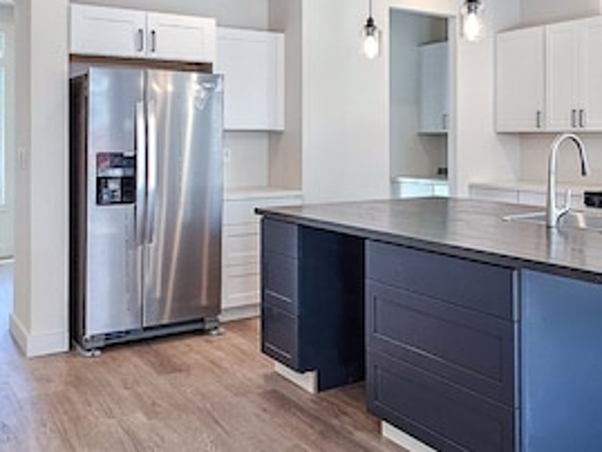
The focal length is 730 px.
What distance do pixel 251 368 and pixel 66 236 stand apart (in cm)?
139

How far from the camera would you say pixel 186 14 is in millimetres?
5385

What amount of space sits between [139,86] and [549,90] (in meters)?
3.08

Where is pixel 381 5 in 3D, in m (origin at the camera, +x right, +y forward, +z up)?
(0.62, 5.49, 1.71)

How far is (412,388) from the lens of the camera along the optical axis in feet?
9.57

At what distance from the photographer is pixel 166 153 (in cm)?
468

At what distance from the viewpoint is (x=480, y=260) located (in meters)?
2.38

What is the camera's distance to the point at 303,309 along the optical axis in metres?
3.73

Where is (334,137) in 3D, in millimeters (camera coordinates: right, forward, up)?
(259, 5438, 664)

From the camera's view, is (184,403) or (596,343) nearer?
(596,343)

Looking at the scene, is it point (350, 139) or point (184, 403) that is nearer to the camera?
point (184, 403)

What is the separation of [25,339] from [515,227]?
311 centimetres

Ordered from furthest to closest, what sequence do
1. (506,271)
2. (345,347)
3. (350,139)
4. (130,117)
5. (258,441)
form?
(350,139)
(130,117)
(345,347)
(258,441)
(506,271)

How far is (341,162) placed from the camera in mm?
5480

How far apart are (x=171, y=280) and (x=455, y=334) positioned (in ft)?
8.38

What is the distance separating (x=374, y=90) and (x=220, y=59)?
117 cm

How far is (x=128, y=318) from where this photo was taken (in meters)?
4.71

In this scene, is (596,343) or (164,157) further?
(164,157)

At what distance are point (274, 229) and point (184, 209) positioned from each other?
3.49 ft

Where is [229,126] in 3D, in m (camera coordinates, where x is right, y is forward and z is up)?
(-0.50, 5.39, 0.73)

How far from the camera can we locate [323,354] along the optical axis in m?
3.78

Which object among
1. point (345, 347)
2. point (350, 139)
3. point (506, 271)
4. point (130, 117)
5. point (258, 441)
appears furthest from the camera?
point (350, 139)

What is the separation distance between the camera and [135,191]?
15.2 feet
